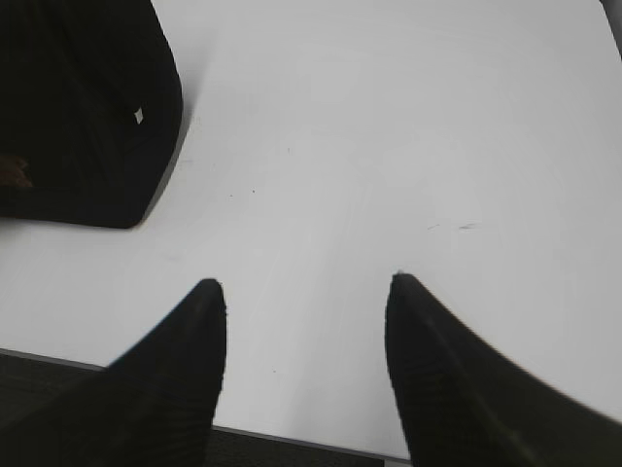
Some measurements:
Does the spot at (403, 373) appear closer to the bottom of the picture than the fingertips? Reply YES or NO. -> YES
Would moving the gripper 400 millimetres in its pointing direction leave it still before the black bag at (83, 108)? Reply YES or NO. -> NO
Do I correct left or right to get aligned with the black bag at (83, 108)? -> left
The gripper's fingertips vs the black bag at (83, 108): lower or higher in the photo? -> lower
